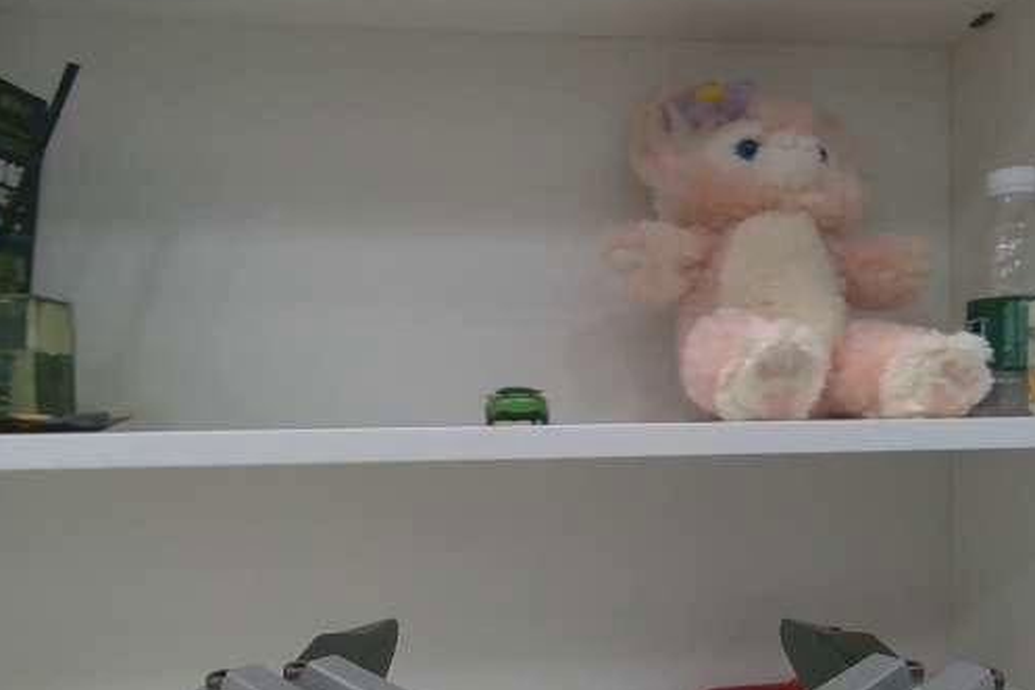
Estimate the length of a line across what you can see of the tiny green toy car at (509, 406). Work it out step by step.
Physical size ≈ 3.8 cm
Edges: (486, 406), (546, 406)
Size in the image = 546 - 486 = 60 px
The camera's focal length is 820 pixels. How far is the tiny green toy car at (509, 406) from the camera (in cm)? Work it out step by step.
Depth = focal length * physical size / size in the image = 820 * 3.8 / 60 = 51.9 cm
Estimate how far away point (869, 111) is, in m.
0.71
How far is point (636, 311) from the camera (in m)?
0.69
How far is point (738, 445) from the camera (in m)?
0.46
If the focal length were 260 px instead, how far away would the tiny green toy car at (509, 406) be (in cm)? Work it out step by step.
Depth = focal length * physical size / size in the image = 260 * 3.8 / 60 = 16.5 cm
